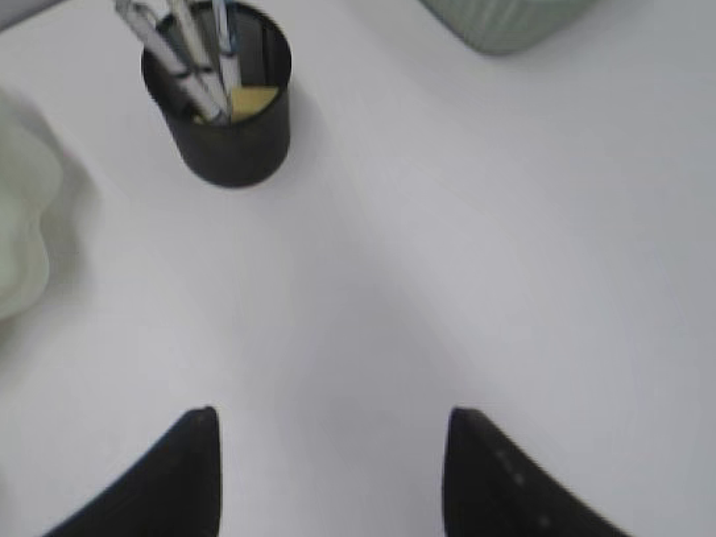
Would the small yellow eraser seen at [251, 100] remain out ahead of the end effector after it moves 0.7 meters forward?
no
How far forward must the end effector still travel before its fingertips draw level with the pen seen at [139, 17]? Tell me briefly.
Approximately 0.265 meters.
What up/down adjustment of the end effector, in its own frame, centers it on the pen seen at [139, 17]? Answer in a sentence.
The up/down offset of the pen seen at [139, 17] from the tool axis, in the gripper's frame, is 0.082 meters up.
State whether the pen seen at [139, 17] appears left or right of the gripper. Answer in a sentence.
That's left.
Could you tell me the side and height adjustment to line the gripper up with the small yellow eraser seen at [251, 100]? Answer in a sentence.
It needs 0.044 meters to the left and 0.036 meters up.
